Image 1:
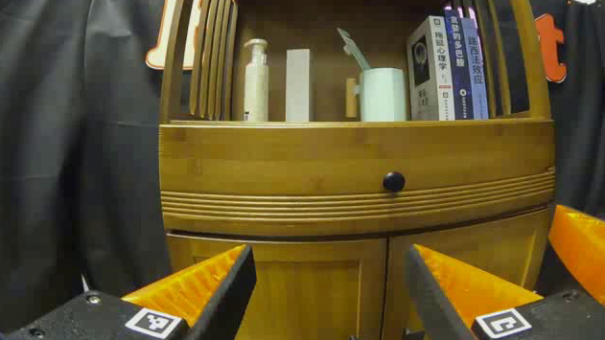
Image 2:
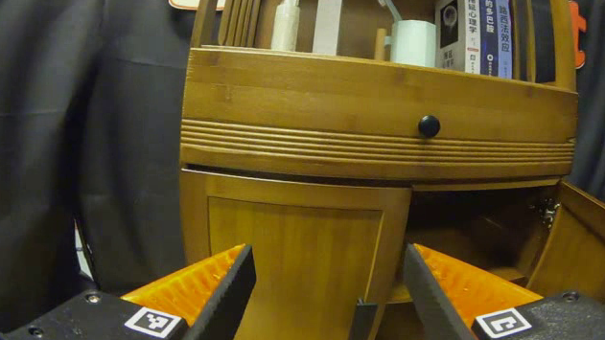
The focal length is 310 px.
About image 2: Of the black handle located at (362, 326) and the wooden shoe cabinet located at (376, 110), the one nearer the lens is the wooden shoe cabinet.
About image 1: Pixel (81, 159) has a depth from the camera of 67 centimetres.
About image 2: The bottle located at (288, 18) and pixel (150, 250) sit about 84 centimetres from each other.
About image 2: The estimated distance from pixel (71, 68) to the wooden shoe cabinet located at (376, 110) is 67 centimetres.
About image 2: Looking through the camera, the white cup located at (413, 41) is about 41 centimetres away.
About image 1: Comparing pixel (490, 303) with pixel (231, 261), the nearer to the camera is pixel (490, 303).
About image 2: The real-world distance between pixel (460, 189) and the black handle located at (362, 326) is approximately 27 centimetres.
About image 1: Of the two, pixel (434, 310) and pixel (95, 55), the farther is pixel (95, 55).
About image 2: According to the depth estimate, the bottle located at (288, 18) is 49 centimetres from the camera.
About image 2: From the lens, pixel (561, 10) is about 29 centimetres away.
